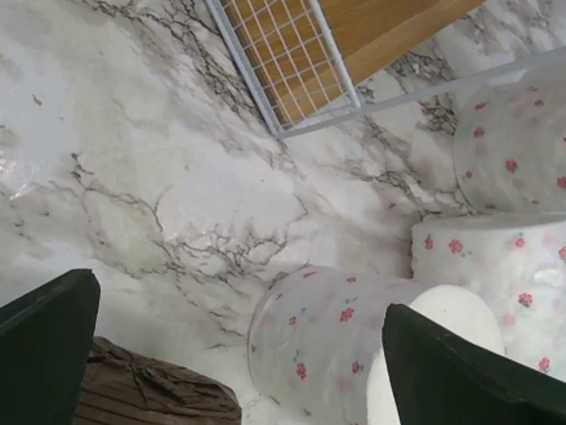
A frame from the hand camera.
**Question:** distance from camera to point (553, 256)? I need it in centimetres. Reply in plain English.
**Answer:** Point (553, 256) appears at a camera distance of 34.0 centimetres.

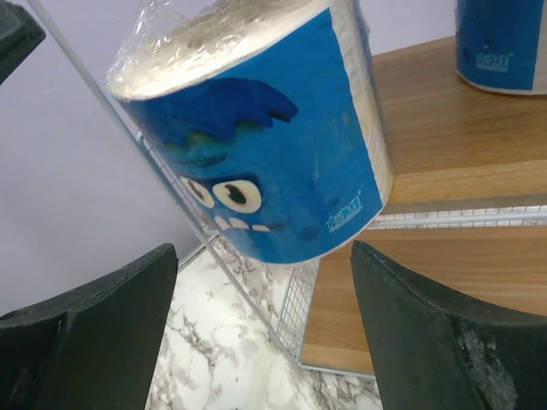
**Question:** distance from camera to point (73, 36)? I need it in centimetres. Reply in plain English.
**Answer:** Point (73, 36) appears at a camera distance of 40.7 centimetres.

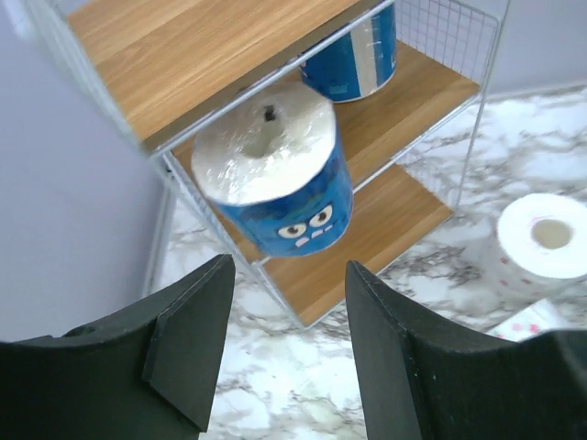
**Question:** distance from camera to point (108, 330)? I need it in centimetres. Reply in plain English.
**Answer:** Point (108, 330) appears at a camera distance of 7.5 centimetres.

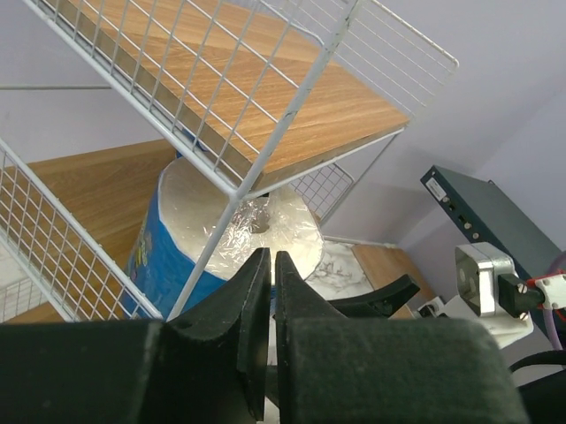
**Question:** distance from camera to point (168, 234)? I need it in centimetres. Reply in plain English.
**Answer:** Point (168, 234) appears at a camera distance of 17.5 centimetres.

